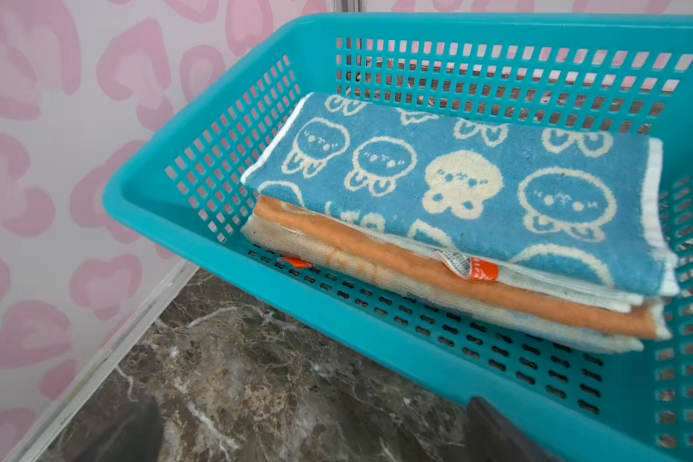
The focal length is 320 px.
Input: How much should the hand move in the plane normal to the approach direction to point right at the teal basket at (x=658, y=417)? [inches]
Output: Right: 6.5 inches and down: 1.9 inches
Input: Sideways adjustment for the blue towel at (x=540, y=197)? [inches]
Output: Right: 6.1 inches
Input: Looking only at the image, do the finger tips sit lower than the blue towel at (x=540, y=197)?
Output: Yep
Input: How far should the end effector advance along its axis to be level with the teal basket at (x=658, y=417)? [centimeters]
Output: Approx. 3.2 centimeters
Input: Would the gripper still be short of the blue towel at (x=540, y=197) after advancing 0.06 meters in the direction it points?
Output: Yep
